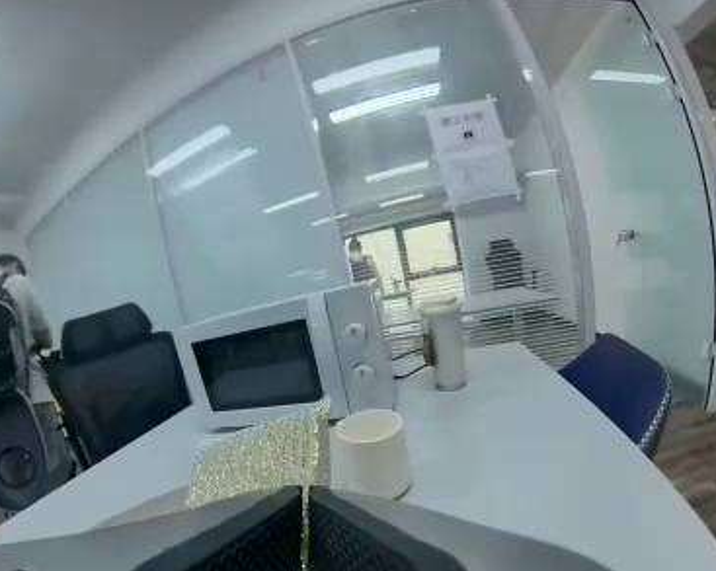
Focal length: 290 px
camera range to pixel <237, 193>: 1.479 meters
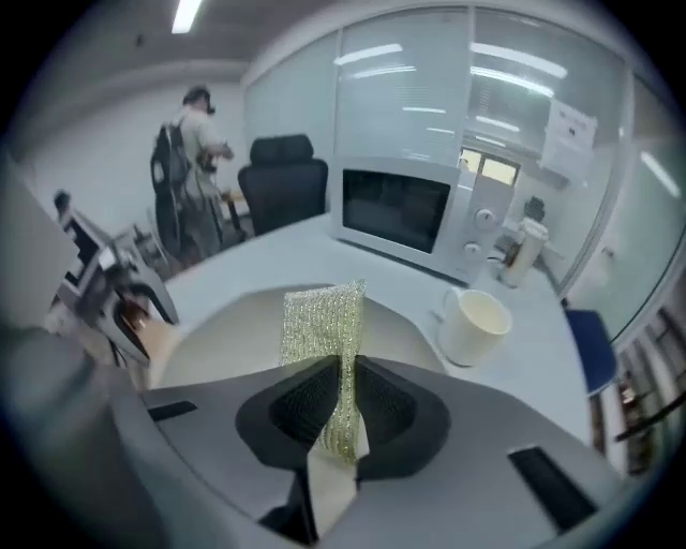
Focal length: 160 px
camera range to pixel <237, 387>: 0.053 meters
